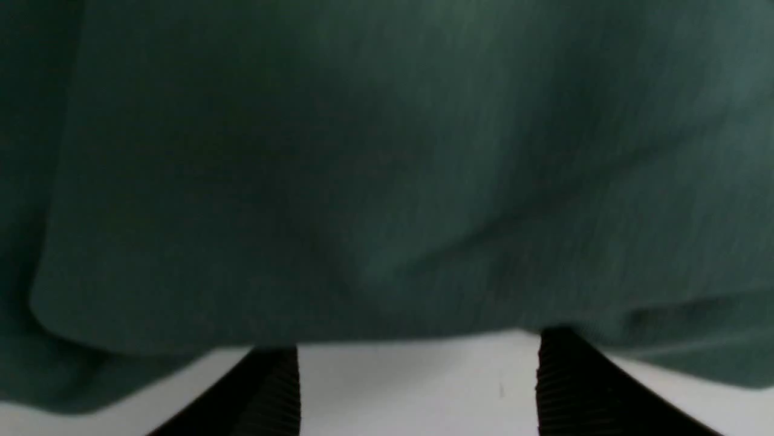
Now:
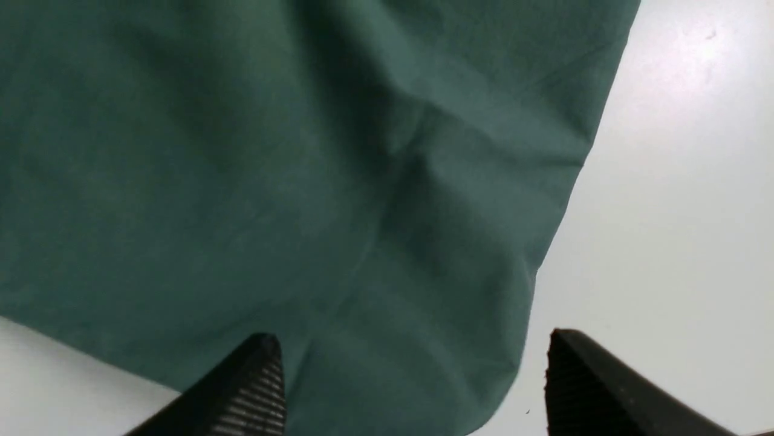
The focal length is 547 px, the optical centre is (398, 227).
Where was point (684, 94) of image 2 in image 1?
out of view
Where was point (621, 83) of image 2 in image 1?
out of view
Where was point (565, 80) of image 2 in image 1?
out of view
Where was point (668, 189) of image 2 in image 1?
out of view
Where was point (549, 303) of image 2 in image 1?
out of view
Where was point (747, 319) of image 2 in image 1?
out of view
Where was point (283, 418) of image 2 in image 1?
on the gripper
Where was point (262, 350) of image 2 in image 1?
on the gripper
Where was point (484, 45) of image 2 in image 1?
out of view
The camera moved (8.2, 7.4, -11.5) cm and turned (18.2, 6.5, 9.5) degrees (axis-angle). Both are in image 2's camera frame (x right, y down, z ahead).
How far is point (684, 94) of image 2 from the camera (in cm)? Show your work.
In image 1: out of view, so can't triangulate
Estimated depth ≈ 29.9 cm
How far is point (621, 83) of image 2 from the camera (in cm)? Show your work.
In image 1: out of view, so can't triangulate
Estimated depth ≈ 29.4 cm
